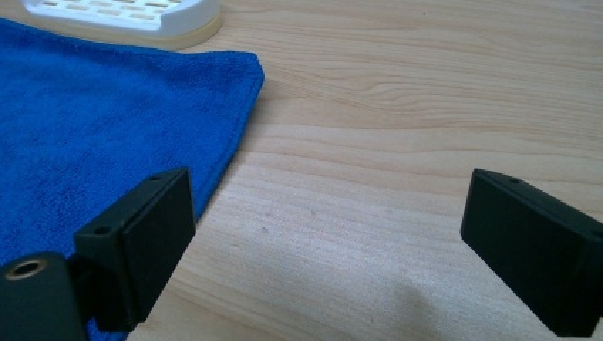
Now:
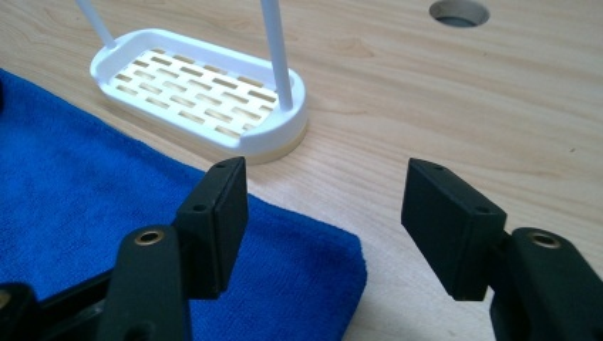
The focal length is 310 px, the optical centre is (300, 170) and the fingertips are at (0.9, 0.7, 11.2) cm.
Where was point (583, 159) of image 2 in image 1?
[431, 17]
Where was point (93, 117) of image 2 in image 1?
[25, 26]
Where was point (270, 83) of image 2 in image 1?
out of view
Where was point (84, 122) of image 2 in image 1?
[17, 32]
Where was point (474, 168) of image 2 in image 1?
[354, 30]
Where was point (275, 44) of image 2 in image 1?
out of view
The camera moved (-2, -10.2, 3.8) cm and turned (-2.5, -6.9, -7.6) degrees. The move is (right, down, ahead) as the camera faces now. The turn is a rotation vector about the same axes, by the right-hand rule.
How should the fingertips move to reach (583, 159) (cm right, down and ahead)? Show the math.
Same point in image 1: (431, 17)
Lens distortion: small
Corrected for the turn = (431, 17) rotated by (2.5, 6.9, 7.6) degrees = (504, 12)
Disparity in y = 12 − 159 = -147 px
Pixels from centre = 12 − 170 = -158 px
Depth = (focal length × move down − pixels from centre × move ahead) / disparity = (310 × (-10.2) − (-158) × 3.8) / (-147) = (-3162 − (-600.4)) / (-147) = -2561.6 / (-147) = 17.4 cm
Right of the camera = (x − centre x) × depth / focal length = (583 − 300) × 17.4 / 310 = 15.9 cm
Down from the camera = (y − centre y) × depth / focal length = (159 − 170) × 17.4 / 310 = -0.6 cm
Offset = (right, down, depth) − fingertips = (15.9, -0.6, 17.4) − (0.9, 0.7, 11.2) = (15.0, -1.3, 6.2) cm
Would the fingertips close on that exact spot? no
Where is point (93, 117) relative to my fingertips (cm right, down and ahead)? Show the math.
Same point in image 1: (25, 26)
Lens distortion: small
Corrected for the turn = (25, 26) rotated by (2.5, 6.9, 7.6) degrees = (100, -8)
Disparity in y = -8 − 117 = -125 px
Pixels from centre = -8 − 170 = -178 px
Depth = (focal length × move down − pixels from centre × move ahead) / disparity = (310 × (-10.2) − (-178) × 3.8) / (-125) = (-3162 − (-676.4)) / (-125) = -2485.6 / (-125) = 19.9 cm
Right of the camera ≈ -13.5 cm
Down from the camera ≈ -3.4 cm
Offset = (right, down, depth) − fingertips = (-13.5, -3.4, 19.9) − (0.9, 0.7, 11.2) = (-14.4, -4.1, 8.7) cm
Would the fingertips close on that exact spot? no
